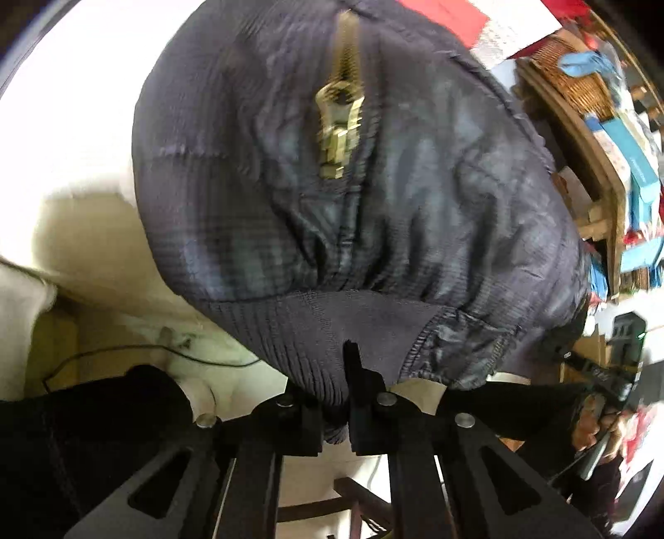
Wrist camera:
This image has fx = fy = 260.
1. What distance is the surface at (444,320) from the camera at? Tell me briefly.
The depth is 0.138 m.
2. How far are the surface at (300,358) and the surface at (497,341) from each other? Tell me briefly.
0.147 m or so.
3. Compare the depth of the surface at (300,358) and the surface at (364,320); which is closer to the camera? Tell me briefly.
That would be the surface at (300,358).
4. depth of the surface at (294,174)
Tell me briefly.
The surface at (294,174) sits about 0.067 m away.
